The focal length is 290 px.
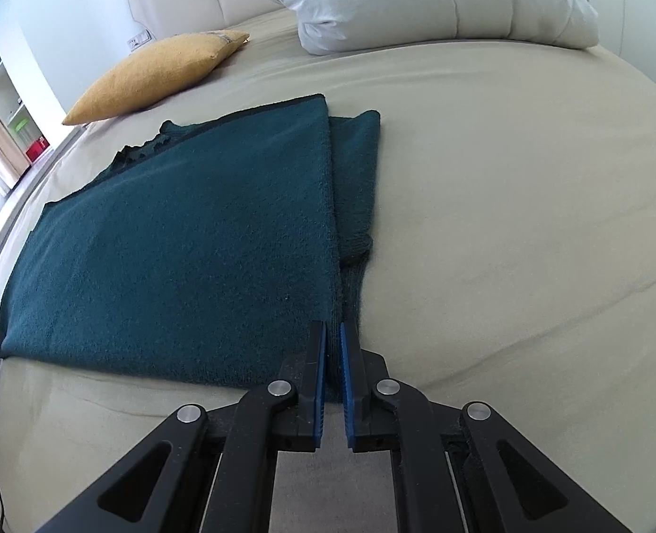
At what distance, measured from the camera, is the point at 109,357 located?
0.492ft

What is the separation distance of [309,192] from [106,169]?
0.353 metres

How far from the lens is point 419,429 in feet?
0.201

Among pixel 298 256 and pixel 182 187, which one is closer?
pixel 298 256

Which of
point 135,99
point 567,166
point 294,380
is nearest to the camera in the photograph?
point 294,380

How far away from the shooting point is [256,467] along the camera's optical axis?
0.165ft

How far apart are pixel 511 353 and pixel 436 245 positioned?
0.235 feet

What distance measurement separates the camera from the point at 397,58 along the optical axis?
0.318 metres

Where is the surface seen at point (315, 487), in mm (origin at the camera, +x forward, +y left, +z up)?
(100, 6, -97)

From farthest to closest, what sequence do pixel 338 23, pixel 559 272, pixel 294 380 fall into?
pixel 338 23, pixel 559 272, pixel 294 380

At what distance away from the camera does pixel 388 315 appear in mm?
139

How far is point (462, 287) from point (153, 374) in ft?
0.592

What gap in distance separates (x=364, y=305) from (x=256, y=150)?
0.163m

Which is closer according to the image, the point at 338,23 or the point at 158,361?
the point at 158,361

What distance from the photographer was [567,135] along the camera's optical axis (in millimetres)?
177

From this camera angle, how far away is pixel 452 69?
0.899 feet

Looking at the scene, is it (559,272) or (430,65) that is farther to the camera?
(430,65)

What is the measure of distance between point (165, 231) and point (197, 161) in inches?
3.28

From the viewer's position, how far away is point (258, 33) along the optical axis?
31.02 inches

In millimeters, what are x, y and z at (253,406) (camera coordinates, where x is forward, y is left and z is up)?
(70, 20, -38)

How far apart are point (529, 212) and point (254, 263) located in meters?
0.173

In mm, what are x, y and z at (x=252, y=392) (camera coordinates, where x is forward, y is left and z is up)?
(76, 22, -36)

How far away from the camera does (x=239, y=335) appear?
0.467ft
